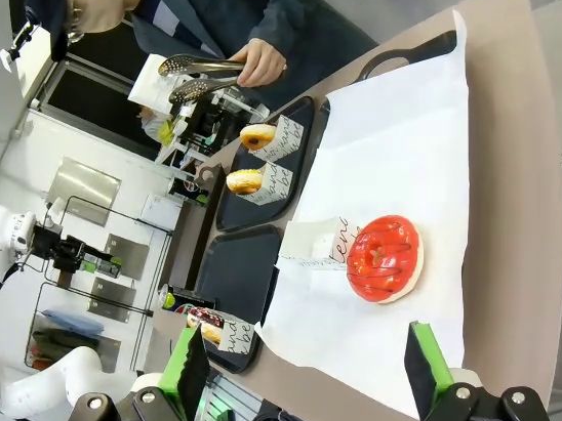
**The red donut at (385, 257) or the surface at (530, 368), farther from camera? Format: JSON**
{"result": "red donut at (385, 257)"}

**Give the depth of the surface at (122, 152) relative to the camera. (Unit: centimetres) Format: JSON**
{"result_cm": 413.0}

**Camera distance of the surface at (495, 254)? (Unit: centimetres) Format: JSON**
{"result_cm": 29.4}

